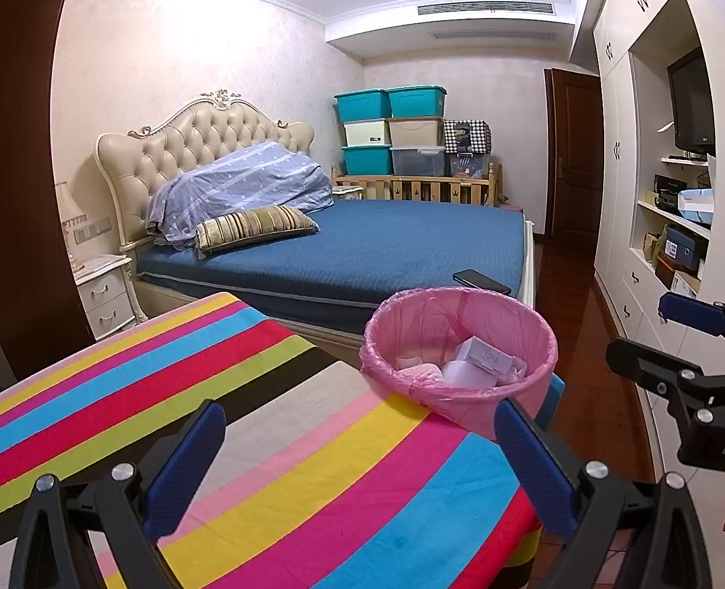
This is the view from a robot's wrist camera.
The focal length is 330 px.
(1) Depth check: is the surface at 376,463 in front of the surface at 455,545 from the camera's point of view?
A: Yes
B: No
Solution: B: No
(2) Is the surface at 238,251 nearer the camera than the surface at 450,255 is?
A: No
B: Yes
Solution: A: No
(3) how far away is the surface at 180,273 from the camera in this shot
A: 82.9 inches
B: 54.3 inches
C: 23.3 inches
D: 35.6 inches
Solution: B: 54.3 inches
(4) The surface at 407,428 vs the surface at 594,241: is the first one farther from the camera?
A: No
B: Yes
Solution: A: No
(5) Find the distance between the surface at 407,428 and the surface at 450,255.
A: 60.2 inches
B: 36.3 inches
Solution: B: 36.3 inches
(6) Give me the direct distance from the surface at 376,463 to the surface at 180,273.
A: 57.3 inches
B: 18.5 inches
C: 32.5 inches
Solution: A: 57.3 inches
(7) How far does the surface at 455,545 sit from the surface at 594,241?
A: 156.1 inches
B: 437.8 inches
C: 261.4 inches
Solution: A: 156.1 inches
